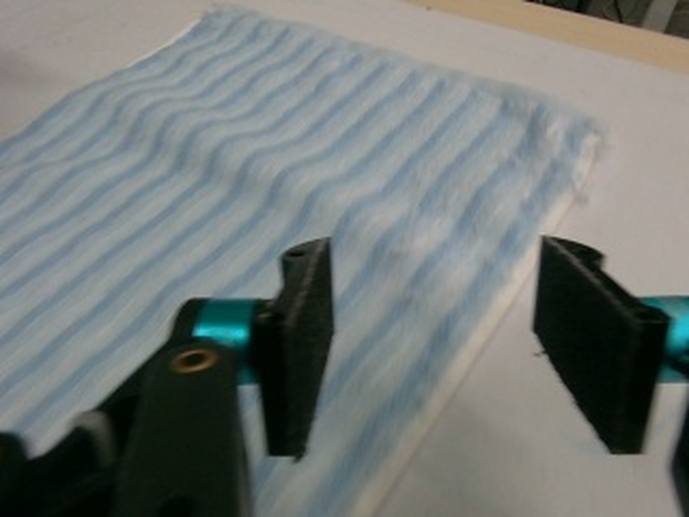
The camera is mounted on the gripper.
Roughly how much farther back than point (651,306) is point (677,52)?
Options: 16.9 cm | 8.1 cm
16.9 cm
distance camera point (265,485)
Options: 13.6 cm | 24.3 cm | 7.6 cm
13.6 cm
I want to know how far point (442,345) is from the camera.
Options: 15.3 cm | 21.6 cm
15.3 cm
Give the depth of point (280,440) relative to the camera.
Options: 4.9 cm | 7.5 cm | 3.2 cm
7.5 cm
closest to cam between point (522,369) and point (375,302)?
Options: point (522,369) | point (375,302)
point (522,369)
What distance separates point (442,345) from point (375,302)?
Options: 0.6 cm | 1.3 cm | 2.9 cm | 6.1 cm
2.9 cm
